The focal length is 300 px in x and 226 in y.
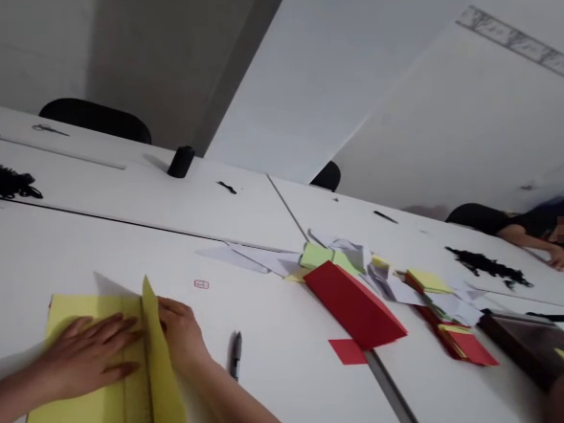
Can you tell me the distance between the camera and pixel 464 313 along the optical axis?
805mm

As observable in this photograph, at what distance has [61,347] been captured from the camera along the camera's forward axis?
26.0cm

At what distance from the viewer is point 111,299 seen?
377 mm

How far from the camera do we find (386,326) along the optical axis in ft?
1.950

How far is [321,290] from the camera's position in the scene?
0.640m

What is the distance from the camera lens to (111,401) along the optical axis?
0.835 ft

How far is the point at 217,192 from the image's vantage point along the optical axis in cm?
89.9

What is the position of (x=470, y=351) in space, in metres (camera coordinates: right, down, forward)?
(0.376, 0.389, 0.705)

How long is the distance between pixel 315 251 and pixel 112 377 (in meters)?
0.619

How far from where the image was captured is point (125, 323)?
34.1cm

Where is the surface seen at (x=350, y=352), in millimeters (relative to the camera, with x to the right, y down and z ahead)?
(118, 321, 529)

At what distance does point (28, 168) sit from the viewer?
557 mm

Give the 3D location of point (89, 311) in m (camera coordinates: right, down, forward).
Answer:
(-0.256, 0.177, 0.338)
